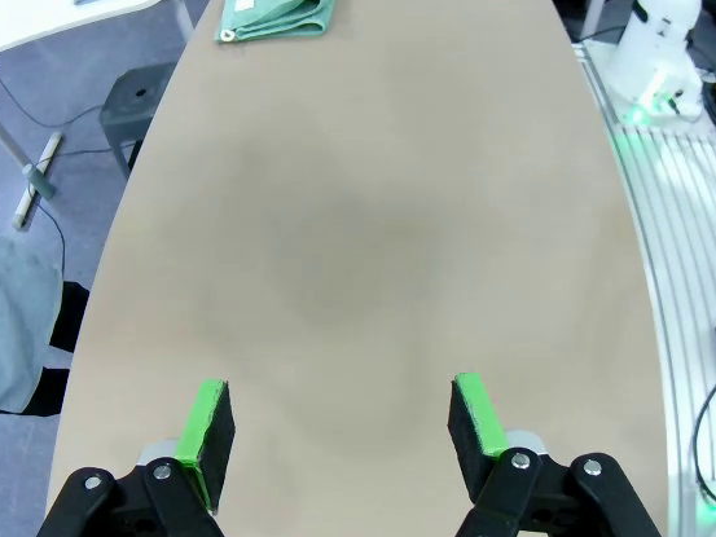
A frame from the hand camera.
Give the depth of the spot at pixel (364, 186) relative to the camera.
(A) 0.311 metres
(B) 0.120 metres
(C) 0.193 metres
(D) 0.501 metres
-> D
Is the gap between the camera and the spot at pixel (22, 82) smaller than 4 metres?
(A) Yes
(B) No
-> A
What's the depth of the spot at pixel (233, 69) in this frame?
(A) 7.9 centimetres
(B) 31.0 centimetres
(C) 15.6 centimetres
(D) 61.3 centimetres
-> D
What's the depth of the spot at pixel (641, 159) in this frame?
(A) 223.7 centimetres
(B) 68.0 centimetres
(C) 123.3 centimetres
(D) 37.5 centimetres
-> B
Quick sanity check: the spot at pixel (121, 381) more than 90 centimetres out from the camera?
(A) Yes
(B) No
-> B
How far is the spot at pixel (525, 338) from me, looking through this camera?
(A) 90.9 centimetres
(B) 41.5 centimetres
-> B
